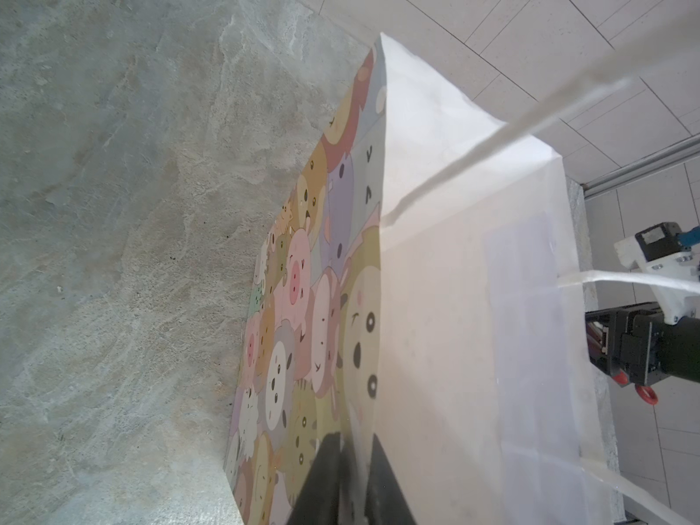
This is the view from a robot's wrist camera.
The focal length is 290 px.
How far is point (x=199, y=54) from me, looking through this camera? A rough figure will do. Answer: approx. 14 in
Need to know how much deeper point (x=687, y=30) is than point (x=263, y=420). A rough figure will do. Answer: approx. 12 in
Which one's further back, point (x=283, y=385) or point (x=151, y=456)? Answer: point (x=151, y=456)
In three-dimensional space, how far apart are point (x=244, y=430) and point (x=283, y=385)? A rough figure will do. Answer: approx. 5 in
